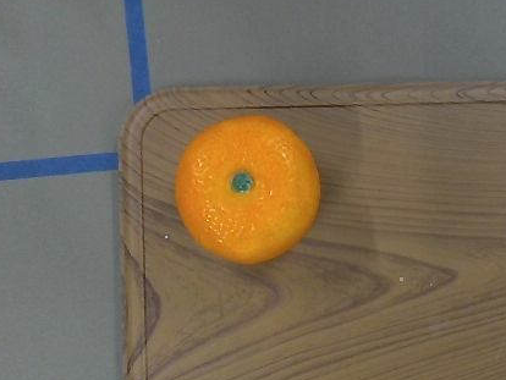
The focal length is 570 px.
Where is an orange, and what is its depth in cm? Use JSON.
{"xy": [246, 179], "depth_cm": 26.3}
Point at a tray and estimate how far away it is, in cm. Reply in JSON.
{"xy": [463, 319], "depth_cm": 31.7}
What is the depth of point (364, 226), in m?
0.316
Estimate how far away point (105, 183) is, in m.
0.318
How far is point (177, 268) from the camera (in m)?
0.314
